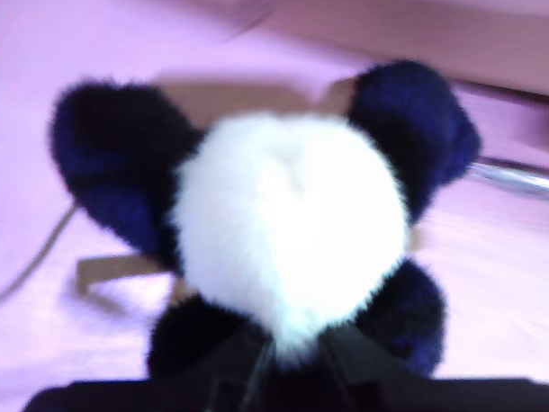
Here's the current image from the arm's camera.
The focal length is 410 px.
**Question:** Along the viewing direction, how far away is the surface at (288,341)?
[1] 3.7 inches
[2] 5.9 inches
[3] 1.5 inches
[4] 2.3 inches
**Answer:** [1] 3.7 inches

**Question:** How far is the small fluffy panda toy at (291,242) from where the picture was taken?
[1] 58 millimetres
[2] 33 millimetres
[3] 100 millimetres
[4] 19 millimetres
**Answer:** [3] 100 millimetres

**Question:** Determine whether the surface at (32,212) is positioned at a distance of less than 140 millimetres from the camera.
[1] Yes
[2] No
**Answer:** [2] No

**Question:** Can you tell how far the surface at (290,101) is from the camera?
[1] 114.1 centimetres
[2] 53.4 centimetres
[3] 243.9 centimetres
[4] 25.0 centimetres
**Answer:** [4] 25.0 centimetres

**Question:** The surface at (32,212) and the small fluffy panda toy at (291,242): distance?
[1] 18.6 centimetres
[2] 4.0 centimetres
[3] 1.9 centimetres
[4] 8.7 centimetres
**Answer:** [1] 18.6 centimetres

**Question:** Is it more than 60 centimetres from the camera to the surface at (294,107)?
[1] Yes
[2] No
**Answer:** [2] No

